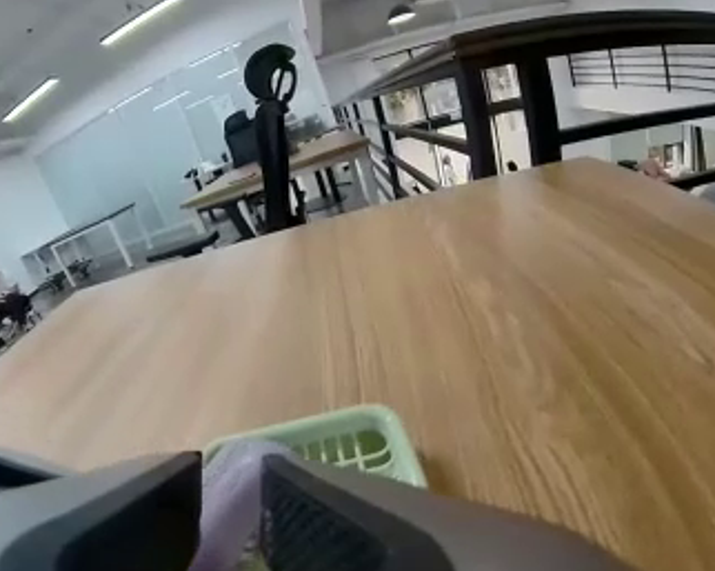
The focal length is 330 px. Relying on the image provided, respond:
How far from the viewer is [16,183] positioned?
11.598 feet

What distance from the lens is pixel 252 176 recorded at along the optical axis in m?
1.535

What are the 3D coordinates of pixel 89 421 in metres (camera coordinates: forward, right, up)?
(0.242, -0.250, -0.139)

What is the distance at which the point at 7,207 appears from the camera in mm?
3354

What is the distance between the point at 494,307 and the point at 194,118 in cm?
514.2

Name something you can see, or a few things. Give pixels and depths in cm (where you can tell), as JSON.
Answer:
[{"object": "dish", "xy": [351, 447], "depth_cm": 18.4}, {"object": "soap", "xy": [225, 545]}]

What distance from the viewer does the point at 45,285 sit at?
364.1 cm

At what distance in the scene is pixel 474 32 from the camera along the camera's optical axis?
58.5 cm

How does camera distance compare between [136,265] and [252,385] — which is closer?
[252,385]

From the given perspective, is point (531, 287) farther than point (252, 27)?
No

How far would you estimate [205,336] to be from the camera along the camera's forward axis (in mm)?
348

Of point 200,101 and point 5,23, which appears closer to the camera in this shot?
point 5,23

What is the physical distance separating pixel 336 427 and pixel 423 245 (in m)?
0.294

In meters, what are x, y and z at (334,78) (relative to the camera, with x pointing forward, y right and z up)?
(5.897, -0.230, 3.879)

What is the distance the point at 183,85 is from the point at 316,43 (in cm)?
215.2

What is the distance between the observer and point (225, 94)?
412.5cm

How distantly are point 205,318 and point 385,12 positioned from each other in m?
7.024

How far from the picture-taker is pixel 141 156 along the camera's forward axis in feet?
13.666
